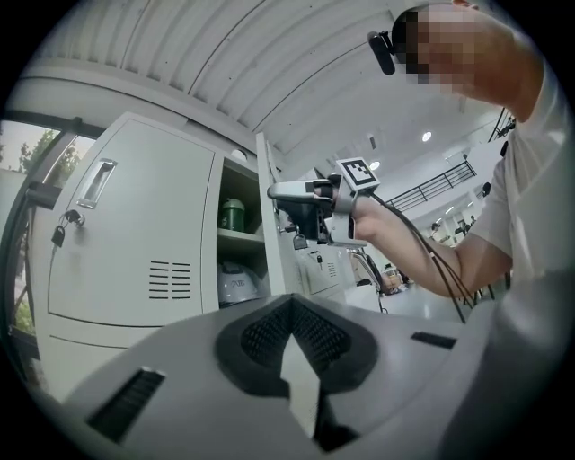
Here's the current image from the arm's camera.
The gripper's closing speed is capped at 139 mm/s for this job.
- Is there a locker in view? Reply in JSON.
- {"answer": "yes"}
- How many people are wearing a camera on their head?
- There is one.
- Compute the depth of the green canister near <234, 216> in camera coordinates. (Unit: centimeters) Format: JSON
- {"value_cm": 43.0}
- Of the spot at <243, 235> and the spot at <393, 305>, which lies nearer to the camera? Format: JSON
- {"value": "spot at <243, 235>"}
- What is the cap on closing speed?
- The closing speed is capped at 139 mm/s.
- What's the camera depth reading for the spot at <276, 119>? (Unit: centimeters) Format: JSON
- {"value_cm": 115.5}
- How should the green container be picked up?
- Grip its sides, keep it upright.
